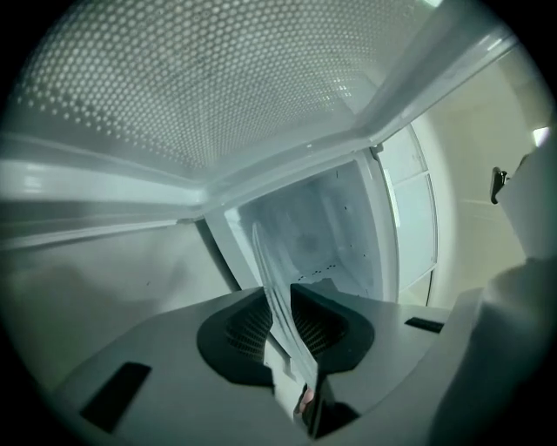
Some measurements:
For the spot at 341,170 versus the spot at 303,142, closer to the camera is the spot at 303,142.
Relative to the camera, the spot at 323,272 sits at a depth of 397mm.
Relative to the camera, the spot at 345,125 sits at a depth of 84mm.
